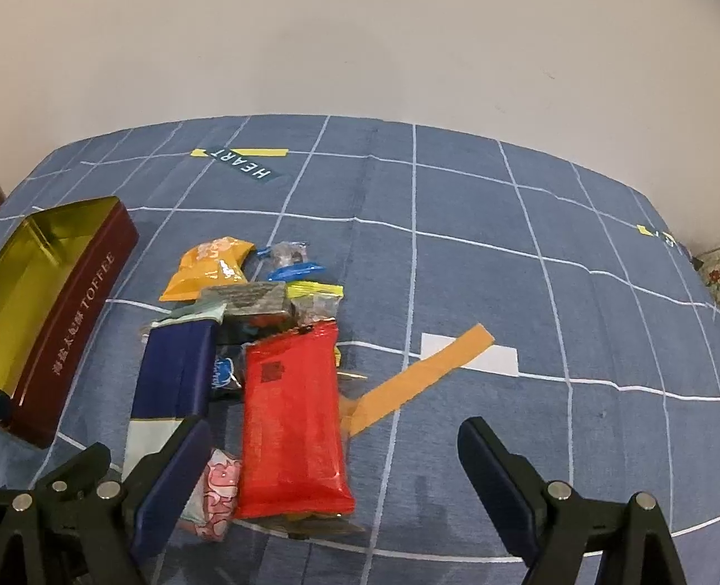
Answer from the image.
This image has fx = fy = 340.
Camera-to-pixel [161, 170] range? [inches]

14.9

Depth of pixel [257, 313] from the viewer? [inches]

7.9

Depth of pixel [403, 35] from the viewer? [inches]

14.2

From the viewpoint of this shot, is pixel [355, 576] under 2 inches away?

no

